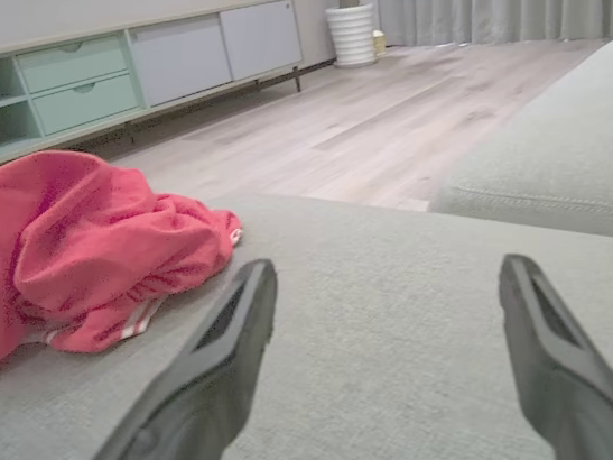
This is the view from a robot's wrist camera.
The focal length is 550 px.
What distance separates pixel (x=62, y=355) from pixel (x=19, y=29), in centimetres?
roughly 234.6 centimeters

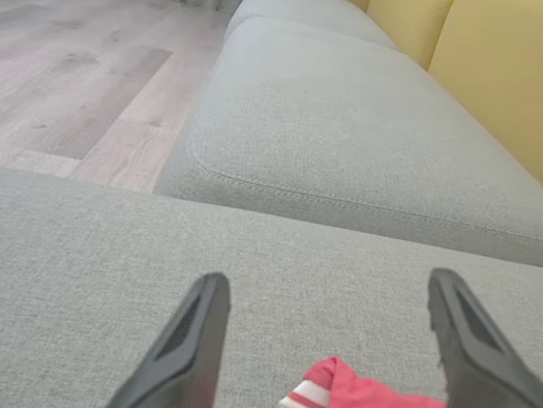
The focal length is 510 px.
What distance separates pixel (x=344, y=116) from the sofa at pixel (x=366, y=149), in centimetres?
roughly 9.5 centimeters

